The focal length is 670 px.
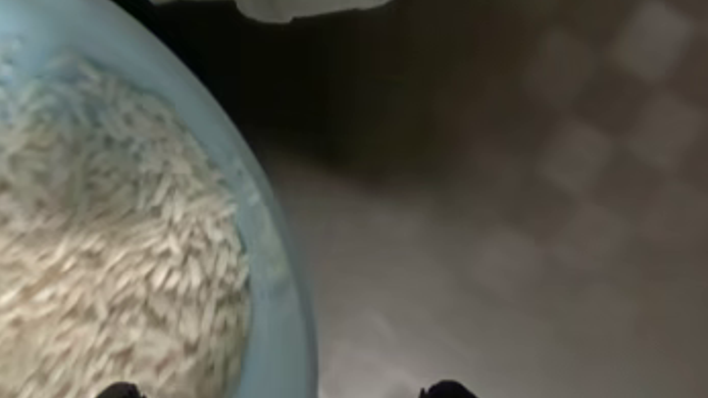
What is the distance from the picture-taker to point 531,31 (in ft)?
0.41

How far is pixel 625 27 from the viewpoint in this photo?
12.7 cm

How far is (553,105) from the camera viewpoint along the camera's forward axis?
0.13 m

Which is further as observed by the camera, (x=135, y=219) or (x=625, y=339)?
(x=625, y=339)

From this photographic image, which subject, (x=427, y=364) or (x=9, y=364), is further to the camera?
(x=427, y=364)

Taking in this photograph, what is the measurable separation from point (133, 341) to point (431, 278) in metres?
0.06

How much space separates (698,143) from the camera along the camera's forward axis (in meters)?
0.13

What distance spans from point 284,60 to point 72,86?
38 millimetres

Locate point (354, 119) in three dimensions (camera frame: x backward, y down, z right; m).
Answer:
(-0.126, -0.015, 0.000)

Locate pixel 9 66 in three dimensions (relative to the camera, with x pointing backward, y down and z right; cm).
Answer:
(-10.7, -2.3, -5.9)

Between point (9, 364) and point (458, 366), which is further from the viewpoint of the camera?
point (458, 366)

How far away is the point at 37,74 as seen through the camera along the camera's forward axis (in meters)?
0.11

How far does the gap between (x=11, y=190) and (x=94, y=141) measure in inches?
0.71

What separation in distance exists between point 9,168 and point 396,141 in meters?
0.07

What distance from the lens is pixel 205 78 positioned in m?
0.12

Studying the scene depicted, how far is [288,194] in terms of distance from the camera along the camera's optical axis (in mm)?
129

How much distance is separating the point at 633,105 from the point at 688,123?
0.038ft

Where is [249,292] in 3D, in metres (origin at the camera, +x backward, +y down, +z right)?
(-0.117, 0.017, -0.019)

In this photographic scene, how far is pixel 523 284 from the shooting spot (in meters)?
0.14

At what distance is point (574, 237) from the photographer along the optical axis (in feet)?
0.45

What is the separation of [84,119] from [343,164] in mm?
49
